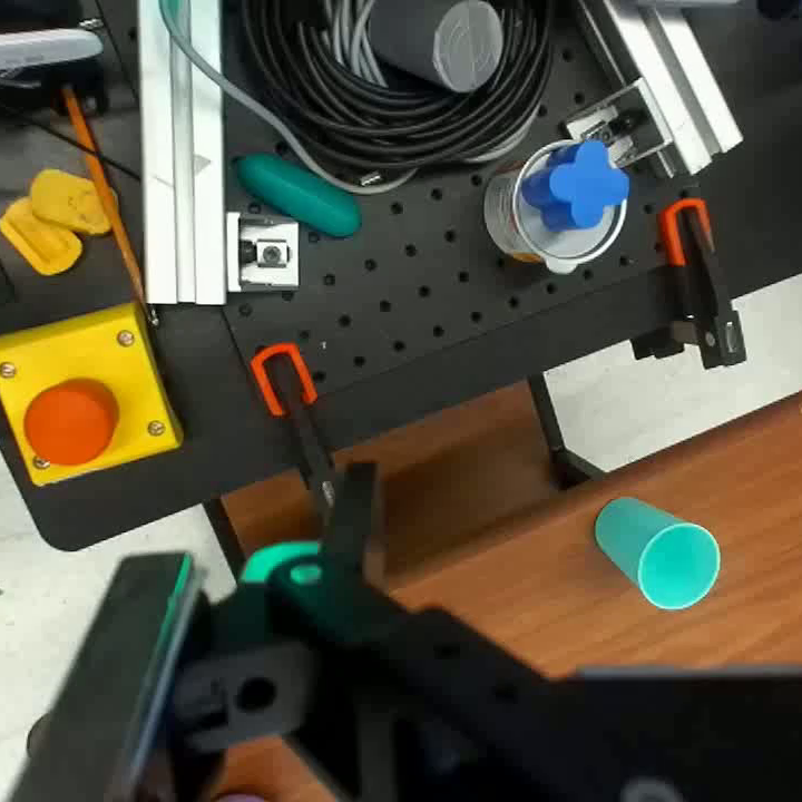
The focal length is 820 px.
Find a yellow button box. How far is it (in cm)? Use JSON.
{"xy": [81, 390], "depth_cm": 41.6}
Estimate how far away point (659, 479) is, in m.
0.526
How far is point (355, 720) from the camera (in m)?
0.100
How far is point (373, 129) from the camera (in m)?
0.454
